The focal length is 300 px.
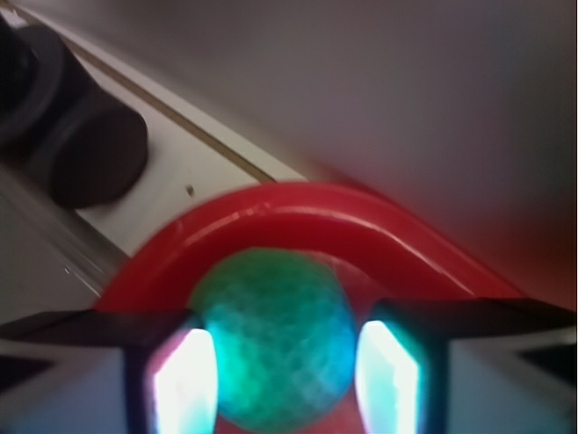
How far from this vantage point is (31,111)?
6.3cm

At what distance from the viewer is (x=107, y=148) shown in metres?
0.083

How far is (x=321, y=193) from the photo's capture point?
9.1 centimetres

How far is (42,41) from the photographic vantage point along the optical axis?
6.4 centimetres

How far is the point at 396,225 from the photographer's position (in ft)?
0.291

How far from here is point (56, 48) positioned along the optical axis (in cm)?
6.4

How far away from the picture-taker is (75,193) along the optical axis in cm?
8.2

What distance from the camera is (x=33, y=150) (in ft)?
0.224

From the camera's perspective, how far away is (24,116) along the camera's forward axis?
0.205 feet
